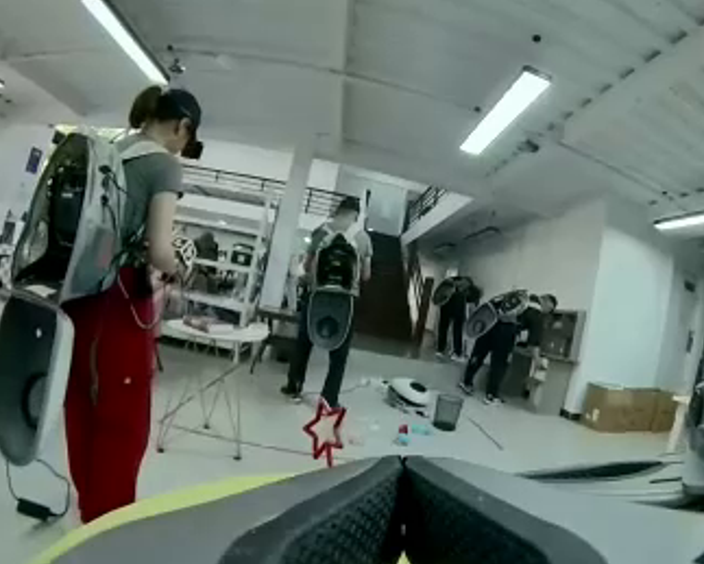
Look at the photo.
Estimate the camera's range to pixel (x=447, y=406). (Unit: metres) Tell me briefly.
2.80 m from the camera.

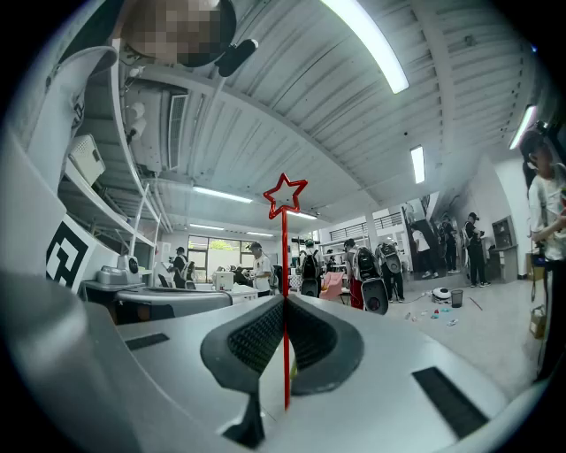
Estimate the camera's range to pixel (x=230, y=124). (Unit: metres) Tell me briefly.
1.55 m from the camera.

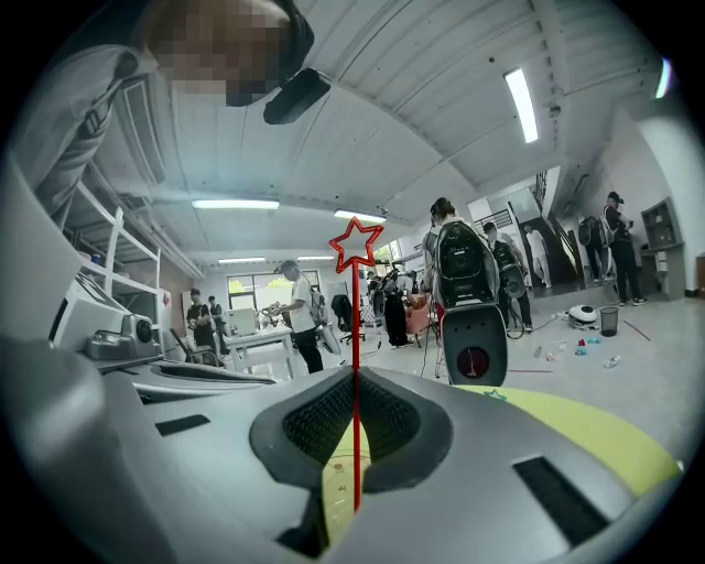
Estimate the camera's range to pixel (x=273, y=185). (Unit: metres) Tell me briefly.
2.35 m from the camera.

